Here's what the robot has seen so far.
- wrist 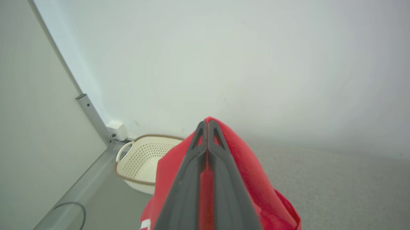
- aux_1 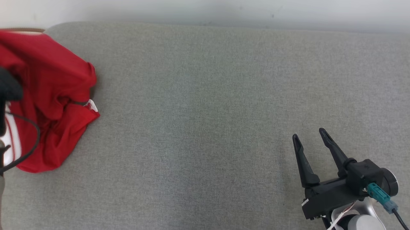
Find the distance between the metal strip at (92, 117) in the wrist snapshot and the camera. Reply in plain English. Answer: Estimated at 690 mm.
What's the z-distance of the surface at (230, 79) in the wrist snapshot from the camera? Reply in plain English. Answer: The surface at (230, 79) in the wrist snapshot sits about 434 mm away.
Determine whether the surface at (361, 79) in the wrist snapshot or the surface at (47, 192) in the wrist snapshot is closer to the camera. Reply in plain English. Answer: The surface at (361, 79) in the wrist snapshot, by the look of it.
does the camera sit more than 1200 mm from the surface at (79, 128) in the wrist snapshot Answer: No.
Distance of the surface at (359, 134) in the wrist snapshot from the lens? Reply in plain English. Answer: About 392 mm from the camera.
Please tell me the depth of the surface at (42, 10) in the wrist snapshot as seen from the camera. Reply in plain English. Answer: It's about 505 mm away.
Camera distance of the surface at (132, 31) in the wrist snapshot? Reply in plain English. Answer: Maybe 449 mm.
